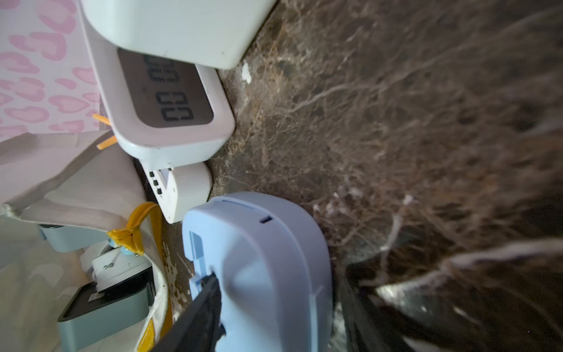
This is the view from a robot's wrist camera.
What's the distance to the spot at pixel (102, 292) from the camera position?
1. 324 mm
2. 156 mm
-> 1. 324 mm
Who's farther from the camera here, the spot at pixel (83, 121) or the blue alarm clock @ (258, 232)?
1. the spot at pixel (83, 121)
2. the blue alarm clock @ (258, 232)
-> 1. the spot at pixel (83, 121)
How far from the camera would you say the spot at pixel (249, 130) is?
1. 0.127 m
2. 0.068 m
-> 1. 0.127 m
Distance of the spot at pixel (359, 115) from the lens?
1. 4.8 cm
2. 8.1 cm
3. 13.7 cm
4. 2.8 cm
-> 2. 8.1 cm
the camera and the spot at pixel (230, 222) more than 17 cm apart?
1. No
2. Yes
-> 1. No
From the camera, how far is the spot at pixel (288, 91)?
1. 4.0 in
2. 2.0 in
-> 1. 4.0 in
